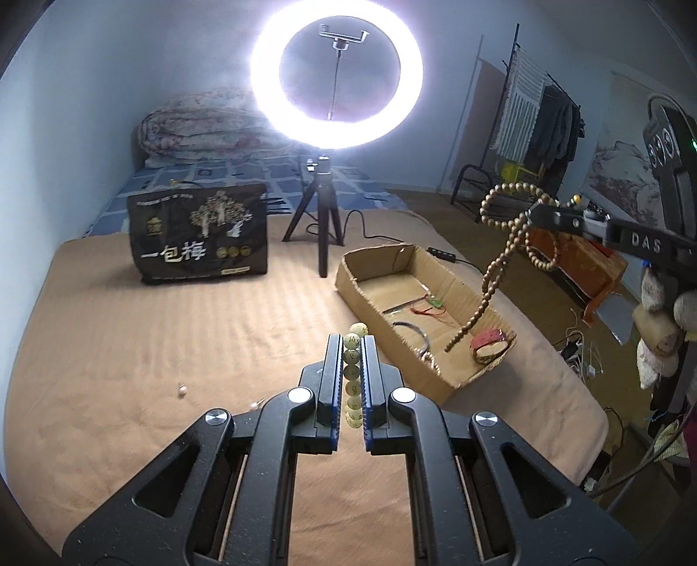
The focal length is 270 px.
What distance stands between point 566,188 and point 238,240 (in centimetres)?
347.1

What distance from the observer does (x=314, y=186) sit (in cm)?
44.4

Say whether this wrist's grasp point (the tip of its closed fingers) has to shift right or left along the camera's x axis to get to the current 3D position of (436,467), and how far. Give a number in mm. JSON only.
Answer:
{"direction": "right", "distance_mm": 21}

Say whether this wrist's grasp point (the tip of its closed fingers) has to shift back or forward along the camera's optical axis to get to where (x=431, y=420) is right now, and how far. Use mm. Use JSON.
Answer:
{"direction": "back", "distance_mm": 65}

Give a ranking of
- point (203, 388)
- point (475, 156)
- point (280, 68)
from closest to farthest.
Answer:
point (203, 388)
point (280, 68)
point (475, 156)

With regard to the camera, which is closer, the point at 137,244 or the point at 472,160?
the point at 137,244

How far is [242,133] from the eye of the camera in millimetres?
953

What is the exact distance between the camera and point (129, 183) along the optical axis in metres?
0.718

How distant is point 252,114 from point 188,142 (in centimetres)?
28.6

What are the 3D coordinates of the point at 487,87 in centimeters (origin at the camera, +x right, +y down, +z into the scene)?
(120.8, -164.1, 169.3)

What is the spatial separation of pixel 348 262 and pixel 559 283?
1.661 m

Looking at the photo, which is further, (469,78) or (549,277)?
(469,78)

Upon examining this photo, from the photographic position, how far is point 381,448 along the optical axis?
0.215 feet

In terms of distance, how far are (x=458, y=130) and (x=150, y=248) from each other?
2.308 metres

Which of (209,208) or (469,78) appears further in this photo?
(469,78)

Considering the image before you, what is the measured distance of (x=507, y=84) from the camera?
4.376 ft

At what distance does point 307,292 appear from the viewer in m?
0.428

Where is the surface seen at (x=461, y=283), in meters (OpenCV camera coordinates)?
(0.187, 0.015, 0.418)

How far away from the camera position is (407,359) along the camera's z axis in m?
0.301

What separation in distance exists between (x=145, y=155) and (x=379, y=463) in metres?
1.279

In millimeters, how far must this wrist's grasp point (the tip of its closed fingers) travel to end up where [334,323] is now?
257

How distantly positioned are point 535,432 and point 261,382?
0.385 metres

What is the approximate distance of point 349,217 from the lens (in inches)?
26.57

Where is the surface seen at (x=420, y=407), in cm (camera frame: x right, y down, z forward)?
(2.1, 4.0, 7.1)

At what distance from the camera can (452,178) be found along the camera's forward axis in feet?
7.225

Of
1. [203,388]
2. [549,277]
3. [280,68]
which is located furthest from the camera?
[549,277]

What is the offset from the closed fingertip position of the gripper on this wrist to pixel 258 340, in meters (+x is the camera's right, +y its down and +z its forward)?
(-0.120, 0.052, 0.202)
